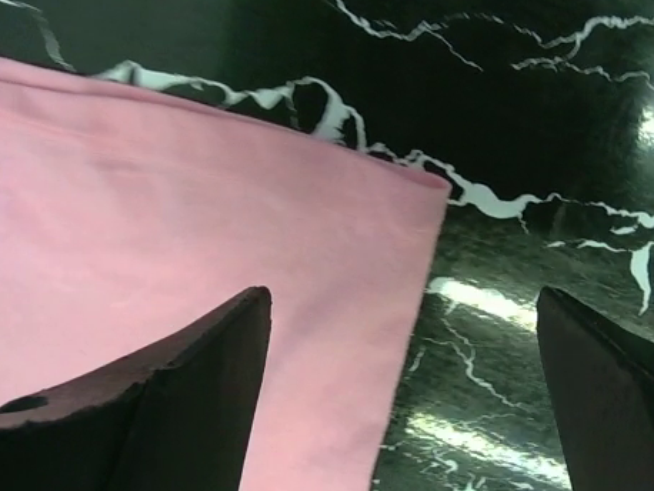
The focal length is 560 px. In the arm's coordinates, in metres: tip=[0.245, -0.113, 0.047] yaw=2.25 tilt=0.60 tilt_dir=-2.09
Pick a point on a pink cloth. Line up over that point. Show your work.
Pink cloth: at (112, 206)
Going straight down, the gripper lands at: (428, 259)
Gap right in the image ≈ -0.115 m
Gap up in the image ≈ 0.012 m
Image right, in the arm's axes = (cos(yaw), sin(yaw)) = (cos(2.25), sin(2.25)) = (-0.628, 0.778)
Image up, in the arm's axes = (-sin(yaw), cos(yaw)) = (-0.778, -0.628)
Move = gap right * image right + gap up * image up = -0.115 * (-0.628, 0.778) + 0.012 * (-0.778, -0.628) = (0.063, -0.097) m
New position = tip + move = (0.245, -0.113) + (0.063, -0.097) = (0.308, -0.210) m
Distance to move = sqrt(0.063^2 + (-0.097)^2) = 0.116 m
Lined up before moving (within 0.02 m)? 0.116 >= 0.02, so no
